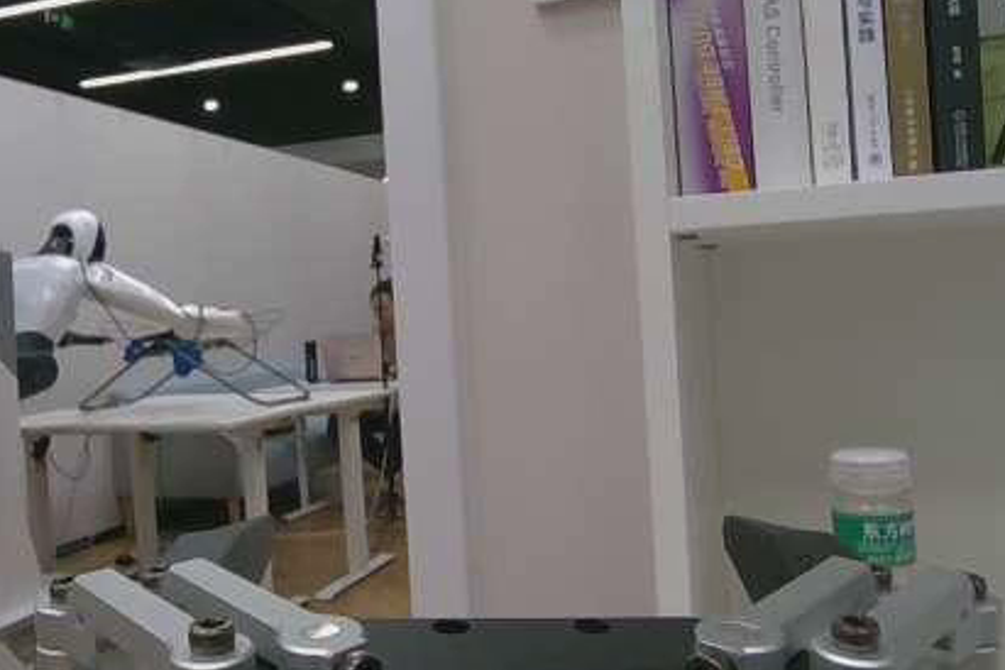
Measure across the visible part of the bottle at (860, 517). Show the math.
True size: about 3.9 cm
Opposite edges: (832, 519), (912, 514)
Size in pixels = sqrt((912 - 832)^2 + (519 - 514)^2) = 80 px
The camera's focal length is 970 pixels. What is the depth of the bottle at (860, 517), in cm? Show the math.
Distance from the camera = focal length * true size / size in pixels = 970 * 3.9 / 80 = 47.3 cm
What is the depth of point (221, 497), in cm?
445.5
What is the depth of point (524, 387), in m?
0.786
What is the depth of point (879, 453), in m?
0.500
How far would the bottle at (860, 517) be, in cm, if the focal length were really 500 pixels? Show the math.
Distance from the camera = focal length * true size / size in pixels = 500 * 3.9 / 80 = 24.4 cm
